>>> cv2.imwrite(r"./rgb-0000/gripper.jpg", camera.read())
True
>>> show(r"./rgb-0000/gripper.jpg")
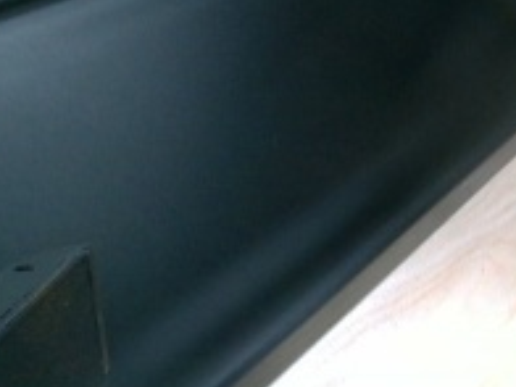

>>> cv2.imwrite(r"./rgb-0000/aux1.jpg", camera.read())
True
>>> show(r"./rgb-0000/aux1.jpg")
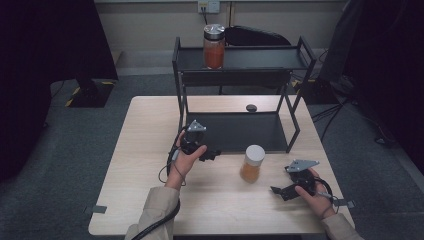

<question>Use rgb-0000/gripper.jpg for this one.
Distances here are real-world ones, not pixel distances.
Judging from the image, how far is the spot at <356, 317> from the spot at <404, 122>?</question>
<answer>3.6 inches.</answer>
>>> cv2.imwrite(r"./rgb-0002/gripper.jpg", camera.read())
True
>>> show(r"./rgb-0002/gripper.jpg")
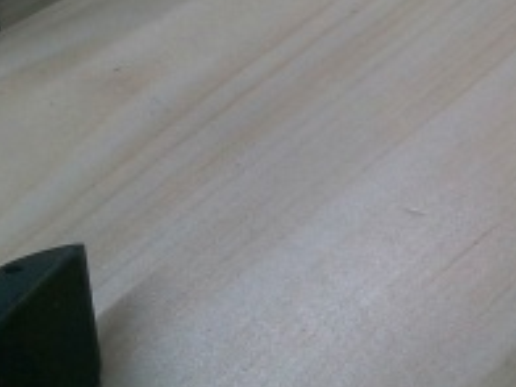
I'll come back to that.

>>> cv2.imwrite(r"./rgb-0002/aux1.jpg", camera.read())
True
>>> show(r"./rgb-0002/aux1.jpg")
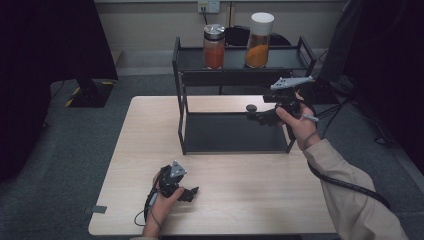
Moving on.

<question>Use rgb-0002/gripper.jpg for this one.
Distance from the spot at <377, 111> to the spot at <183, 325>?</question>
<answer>3.0 inches.</answer>
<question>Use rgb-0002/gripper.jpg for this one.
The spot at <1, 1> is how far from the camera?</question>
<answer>7.9 inches.</answer>
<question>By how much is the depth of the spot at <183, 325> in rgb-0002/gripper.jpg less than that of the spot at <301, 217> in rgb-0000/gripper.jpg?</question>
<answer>3.0 inches.</answer>
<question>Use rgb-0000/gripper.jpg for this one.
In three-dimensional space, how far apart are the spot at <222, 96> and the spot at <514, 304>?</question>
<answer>5.7 inches.</answer>
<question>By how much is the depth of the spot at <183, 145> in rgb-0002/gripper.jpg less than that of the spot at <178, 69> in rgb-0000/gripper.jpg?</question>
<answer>3.7 inches.</answer>
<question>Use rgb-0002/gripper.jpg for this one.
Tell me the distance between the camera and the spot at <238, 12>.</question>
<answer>7.2 inches.</answer>
